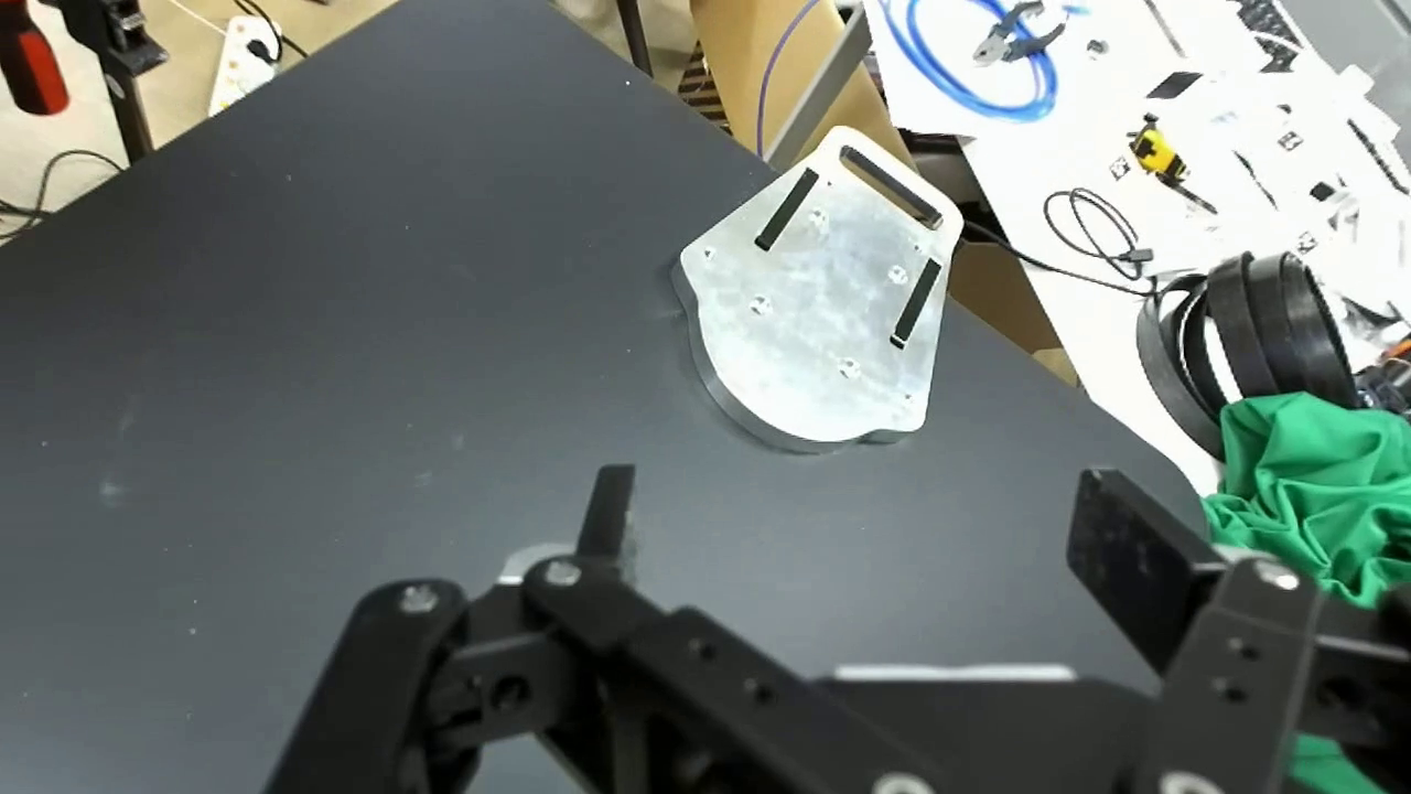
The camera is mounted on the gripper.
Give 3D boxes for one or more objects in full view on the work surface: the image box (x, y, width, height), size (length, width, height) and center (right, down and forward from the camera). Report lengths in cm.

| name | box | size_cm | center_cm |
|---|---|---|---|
| silver metal plate | [672, 127, 290, 325] | [27.0, 18.0, 2.7] | [8.0, -7.7, 55.6] |

